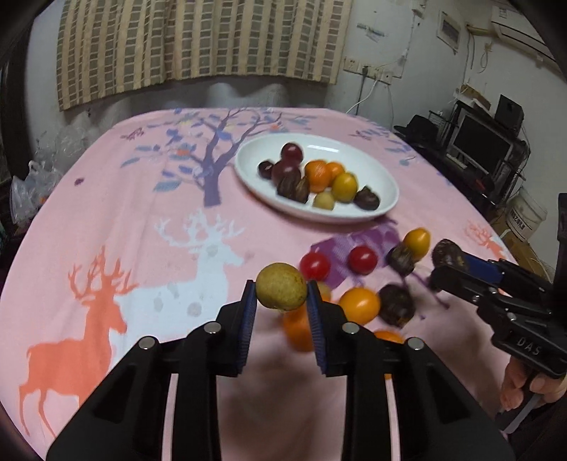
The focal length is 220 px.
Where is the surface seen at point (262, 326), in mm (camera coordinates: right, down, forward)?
(-15, 78, 171)

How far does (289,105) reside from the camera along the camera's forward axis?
3.247ft

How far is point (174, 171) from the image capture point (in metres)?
0.32

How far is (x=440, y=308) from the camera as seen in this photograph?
0.634 ft

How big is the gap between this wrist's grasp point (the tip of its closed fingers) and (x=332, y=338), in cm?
5.9

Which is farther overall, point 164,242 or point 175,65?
point 175,65

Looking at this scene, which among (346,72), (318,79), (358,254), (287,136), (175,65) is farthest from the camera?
(346,72)

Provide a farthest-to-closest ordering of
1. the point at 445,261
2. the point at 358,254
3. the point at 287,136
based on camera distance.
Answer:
the point at 287,136 > the point at 358,254 > the point at 445,261

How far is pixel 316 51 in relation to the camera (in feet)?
2.37

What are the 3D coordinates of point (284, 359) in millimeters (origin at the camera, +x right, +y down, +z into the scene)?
(3, 100, 152)

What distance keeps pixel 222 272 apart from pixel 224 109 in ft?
1.84

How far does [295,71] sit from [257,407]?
3.339 feet

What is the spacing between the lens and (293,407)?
12.3 centimetres

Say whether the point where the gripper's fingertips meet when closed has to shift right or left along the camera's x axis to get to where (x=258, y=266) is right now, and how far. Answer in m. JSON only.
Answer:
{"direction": "left", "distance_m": 0.021}

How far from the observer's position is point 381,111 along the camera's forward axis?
1.07 m

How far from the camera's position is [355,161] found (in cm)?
38.2

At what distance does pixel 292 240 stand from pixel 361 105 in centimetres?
117.3

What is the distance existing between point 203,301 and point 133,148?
14.94 inches

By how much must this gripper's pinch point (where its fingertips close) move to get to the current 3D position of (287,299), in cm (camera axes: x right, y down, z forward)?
(0.4, -0.1, -2.3)

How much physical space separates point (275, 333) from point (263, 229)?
4.70 inches

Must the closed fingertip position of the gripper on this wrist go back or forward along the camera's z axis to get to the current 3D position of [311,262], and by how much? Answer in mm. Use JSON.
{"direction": "forward", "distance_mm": 64}

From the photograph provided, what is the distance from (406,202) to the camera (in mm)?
337

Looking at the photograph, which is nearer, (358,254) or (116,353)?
(116,353)

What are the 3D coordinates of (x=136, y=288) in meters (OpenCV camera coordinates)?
(-0.139, 0.052, 0.172)

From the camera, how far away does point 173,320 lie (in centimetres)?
16.1

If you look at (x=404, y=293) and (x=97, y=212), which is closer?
(x=404, y=293)

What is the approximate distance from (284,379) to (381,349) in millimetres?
109
